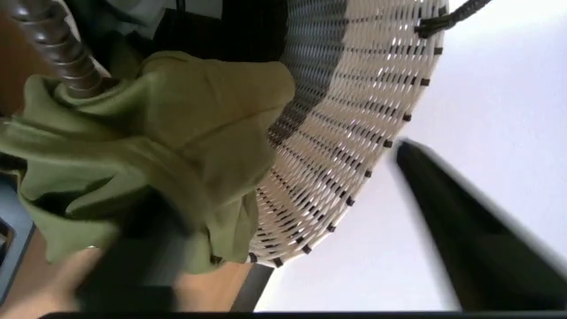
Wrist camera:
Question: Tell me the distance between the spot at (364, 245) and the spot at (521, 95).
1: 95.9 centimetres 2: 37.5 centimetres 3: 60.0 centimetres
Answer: 2

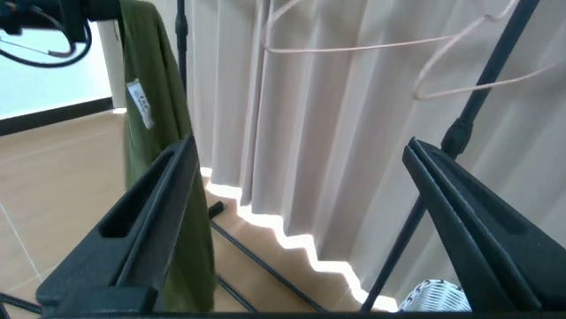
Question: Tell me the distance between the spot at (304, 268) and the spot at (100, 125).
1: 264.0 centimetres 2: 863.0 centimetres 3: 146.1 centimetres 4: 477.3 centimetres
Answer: 3

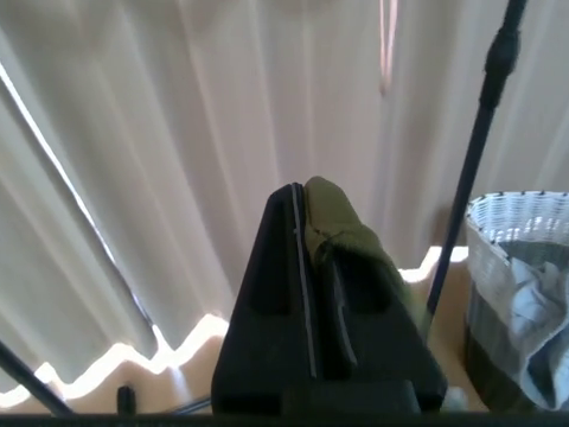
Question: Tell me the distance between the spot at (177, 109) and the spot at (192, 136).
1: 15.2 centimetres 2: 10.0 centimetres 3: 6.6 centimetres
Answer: 3

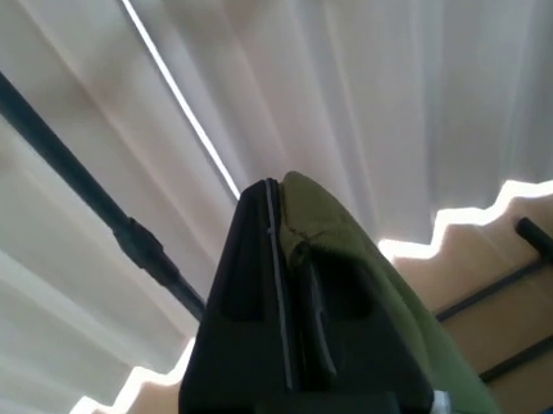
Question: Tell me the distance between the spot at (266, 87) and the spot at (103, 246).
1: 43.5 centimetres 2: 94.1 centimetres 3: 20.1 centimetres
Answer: 1

